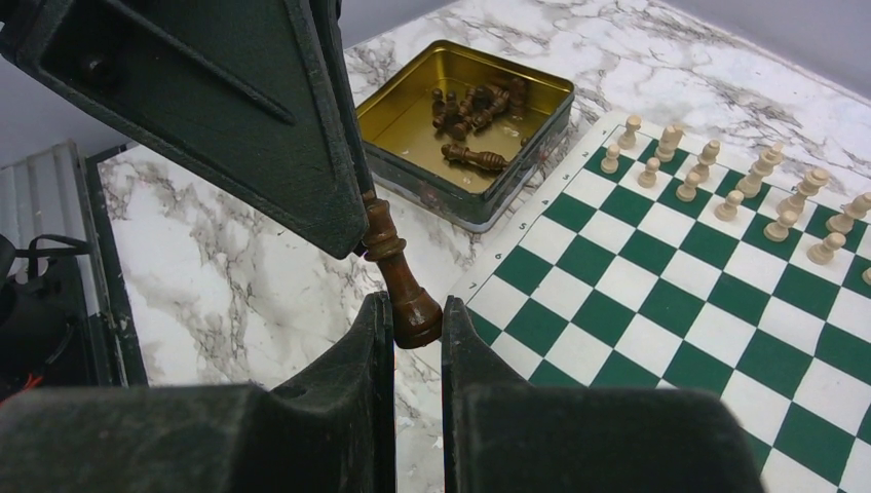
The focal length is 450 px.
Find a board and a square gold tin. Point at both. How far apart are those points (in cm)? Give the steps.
Board: pixel (625, 292), depth ~ 35.6 cm
Square gold tin: pixel (466, 194), depth ~ 36.5 cm
Offset across the image ~ 14.9 cm
Depth offset = 36.5 - 35.6 = 0.9 cm
Distance = sqrt(offset across the image**2 + depth offset**2) = sqrt(14.9**2 + 0.9**2) = 14.9 cm
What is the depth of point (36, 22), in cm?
9.4
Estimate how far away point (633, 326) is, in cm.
34.1
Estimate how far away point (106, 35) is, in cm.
10.2
